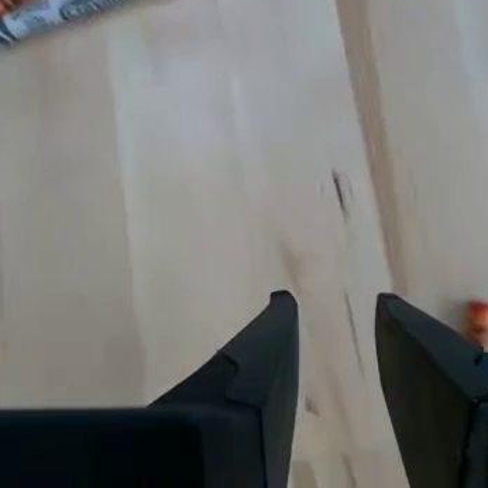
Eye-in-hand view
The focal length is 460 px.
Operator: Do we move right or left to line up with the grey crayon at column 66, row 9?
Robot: left
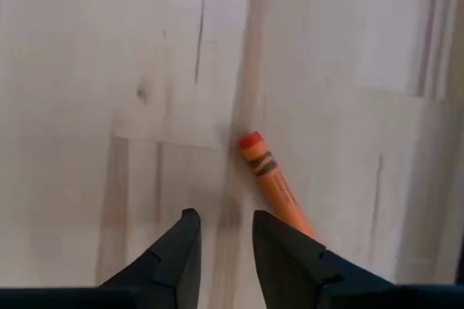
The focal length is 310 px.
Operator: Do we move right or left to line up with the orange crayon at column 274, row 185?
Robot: right
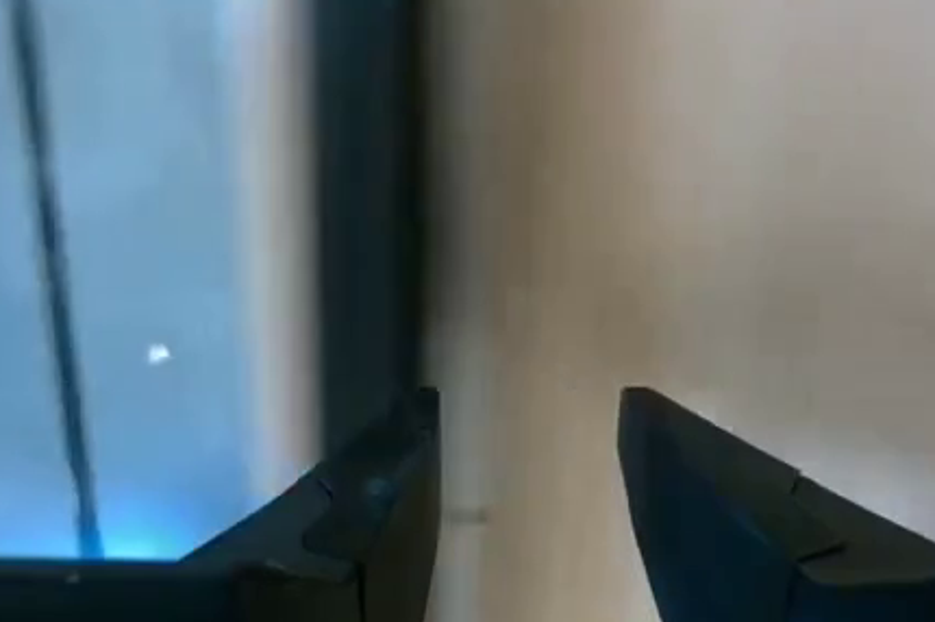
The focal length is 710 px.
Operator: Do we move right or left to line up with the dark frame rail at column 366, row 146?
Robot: left
